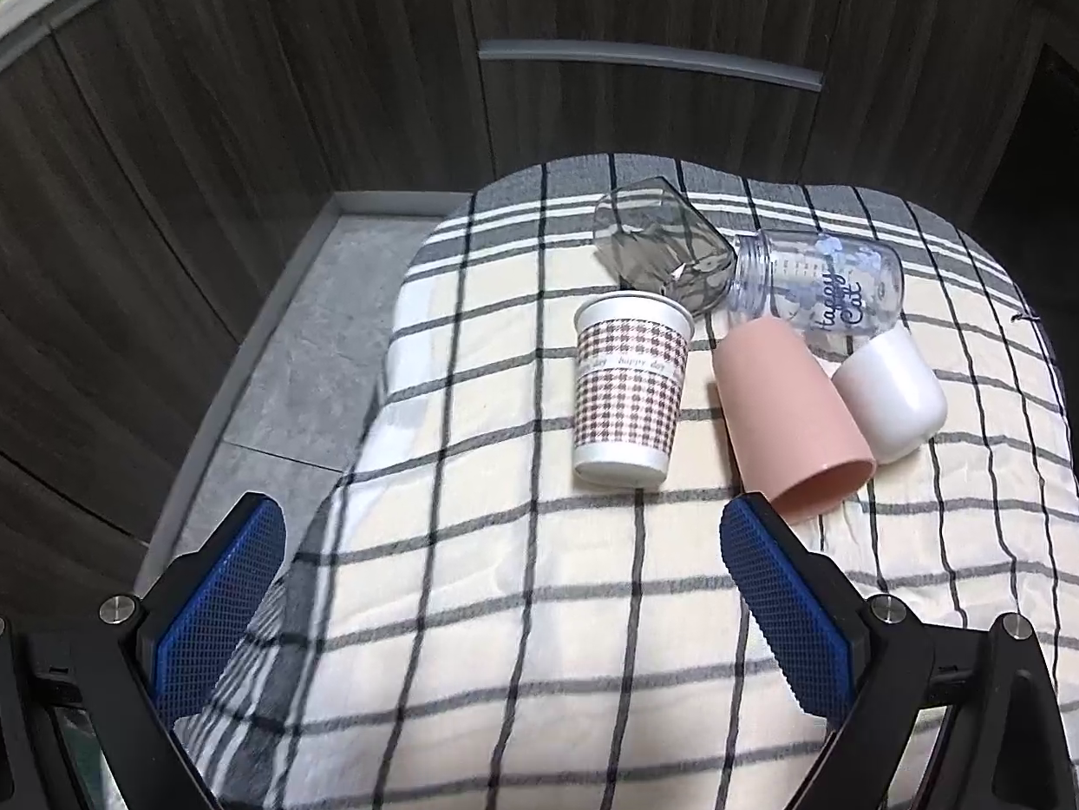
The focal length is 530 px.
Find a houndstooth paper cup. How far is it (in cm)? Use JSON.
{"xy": [628, 389], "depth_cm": 26.8}
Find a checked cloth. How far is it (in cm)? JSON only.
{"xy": [509, 669], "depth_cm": 23.8}
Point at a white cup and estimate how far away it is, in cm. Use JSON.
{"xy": [892, 393], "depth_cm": 24.8}
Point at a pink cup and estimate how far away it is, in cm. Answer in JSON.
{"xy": [791, 418], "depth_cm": 24.0}
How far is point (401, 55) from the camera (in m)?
0.842
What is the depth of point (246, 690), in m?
0.206
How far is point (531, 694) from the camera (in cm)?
22.9
